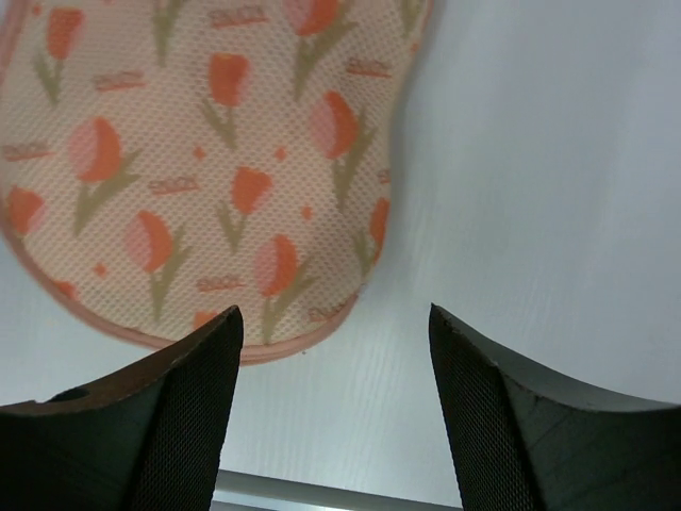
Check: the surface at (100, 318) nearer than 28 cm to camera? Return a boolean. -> true
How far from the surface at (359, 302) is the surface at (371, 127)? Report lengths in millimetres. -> about 103 mm
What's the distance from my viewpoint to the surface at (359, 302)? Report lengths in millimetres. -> about 244 mm
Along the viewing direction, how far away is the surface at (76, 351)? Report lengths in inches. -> about 10.0 in
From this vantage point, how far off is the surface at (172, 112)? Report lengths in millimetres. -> about 181 mm
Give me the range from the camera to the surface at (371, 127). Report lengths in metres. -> about 0.188 m
